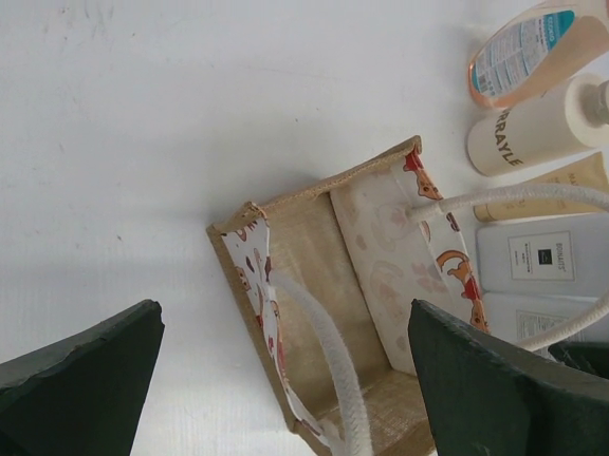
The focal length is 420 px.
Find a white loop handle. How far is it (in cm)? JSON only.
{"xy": [533, 190], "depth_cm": 25.5}
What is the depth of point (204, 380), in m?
0.389
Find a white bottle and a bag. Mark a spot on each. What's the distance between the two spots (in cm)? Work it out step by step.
White bottle: at (571, 120), depth ≈ 36.7 cm
Bag: at (338, 253), depth ≈ 43.0 cm
Offset across the image ≈ 23.3 cm
Depth offset = 43.0 - 36.7 = 6.3 cm
Total distance = sqrt(offset across the image^2 + depth offset^2) = sqrt(23.3^2 + 6.3^2) = 24.1 cm
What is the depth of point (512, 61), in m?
0.429
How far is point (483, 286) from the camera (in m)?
0.488
